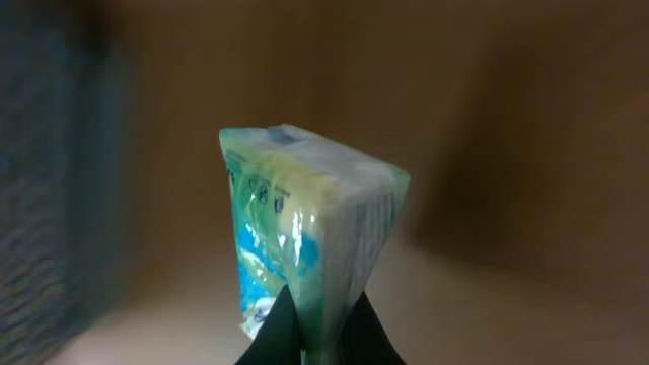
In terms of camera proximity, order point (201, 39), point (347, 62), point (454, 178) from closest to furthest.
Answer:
1. point (454, 178)
2. point (347, 62)
3. point (201, 39)

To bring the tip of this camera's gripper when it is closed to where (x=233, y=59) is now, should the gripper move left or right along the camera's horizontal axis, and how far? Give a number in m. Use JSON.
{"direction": "left", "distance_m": 0.054}

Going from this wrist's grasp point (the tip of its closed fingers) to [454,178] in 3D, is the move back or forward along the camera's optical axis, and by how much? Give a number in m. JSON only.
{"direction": "forward", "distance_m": 0.020}

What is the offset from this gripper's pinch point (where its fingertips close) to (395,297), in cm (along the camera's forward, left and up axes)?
(4.0, -3.1, -1.3)

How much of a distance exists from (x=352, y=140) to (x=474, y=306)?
0.079 metres

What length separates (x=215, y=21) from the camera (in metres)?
0.214

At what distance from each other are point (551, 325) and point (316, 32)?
0.476ft

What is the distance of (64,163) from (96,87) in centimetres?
8.0

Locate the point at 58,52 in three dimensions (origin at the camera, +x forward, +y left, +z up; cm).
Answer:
(29.8, 24.1, 11.8)

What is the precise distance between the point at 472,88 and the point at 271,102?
0.106m

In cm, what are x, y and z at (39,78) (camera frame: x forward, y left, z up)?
(28.9, 25.1, 9.1)

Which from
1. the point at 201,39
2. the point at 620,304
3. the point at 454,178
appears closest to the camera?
the point at 620,304

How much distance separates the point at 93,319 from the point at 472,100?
0.443 meters

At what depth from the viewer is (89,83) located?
318mm

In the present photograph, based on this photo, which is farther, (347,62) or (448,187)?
(347,62)

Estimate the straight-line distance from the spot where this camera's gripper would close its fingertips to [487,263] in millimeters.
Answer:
58

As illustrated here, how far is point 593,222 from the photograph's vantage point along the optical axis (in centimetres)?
9.0

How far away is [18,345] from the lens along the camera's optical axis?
1.022ft

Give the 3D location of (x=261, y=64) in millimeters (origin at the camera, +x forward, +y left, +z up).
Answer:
(185, 34, 66)

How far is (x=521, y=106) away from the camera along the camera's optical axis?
100mm

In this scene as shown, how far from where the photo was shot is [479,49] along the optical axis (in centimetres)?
10.7

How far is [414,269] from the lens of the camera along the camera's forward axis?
0.420 ft

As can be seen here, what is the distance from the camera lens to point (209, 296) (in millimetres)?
245

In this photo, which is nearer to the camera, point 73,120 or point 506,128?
point 506,128

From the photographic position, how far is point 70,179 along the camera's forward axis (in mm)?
320

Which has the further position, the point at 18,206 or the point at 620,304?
the point at 18,206

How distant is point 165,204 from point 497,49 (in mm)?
274
